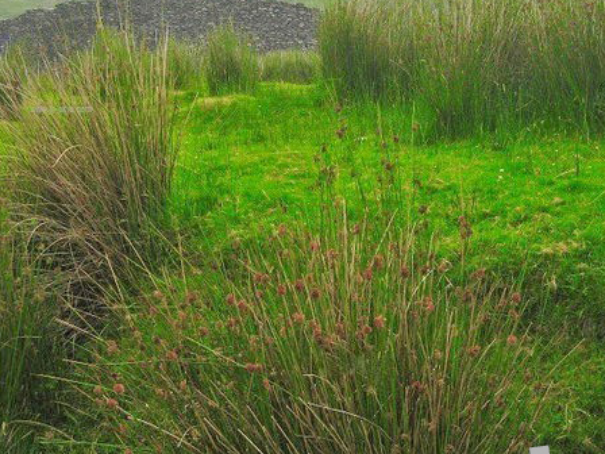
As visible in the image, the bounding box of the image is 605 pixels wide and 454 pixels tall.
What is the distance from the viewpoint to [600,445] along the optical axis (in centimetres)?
293

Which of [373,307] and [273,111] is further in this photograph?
[273,111]

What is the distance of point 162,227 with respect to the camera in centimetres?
446

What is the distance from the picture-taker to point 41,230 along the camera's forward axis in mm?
4245

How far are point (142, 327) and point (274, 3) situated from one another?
2148 cm

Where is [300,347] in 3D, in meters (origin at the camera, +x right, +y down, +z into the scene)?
(0.00, 0.38, 2.38)

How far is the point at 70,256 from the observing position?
4221 millimetres

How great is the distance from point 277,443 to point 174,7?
2347 cm

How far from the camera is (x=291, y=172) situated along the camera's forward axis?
540 centimetres

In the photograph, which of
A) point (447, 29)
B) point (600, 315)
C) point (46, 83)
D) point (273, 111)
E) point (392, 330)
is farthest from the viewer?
point (273, 111)

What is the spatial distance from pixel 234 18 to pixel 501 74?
17.3 meters

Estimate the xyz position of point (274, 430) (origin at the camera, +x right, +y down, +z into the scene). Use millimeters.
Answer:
(-84, 628, 2376)

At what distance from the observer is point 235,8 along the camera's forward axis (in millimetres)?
23630

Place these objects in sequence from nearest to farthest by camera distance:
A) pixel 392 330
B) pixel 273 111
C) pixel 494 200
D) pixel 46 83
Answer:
pixel 392 330, pixel 494 200, pixel 46 83, pixel 273 111

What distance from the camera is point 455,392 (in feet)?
7.60

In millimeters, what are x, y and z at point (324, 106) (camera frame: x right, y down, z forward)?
(231, -1255, 7756)

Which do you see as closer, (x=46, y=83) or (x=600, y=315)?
(x=600, y=315)

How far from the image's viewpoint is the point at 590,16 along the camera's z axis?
20.2ft

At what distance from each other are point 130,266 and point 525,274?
214cm

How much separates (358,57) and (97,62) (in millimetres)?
3852

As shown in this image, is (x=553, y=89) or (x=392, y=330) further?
(x=553, y=89)

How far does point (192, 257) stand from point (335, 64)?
4916 millimetres

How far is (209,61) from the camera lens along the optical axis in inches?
393
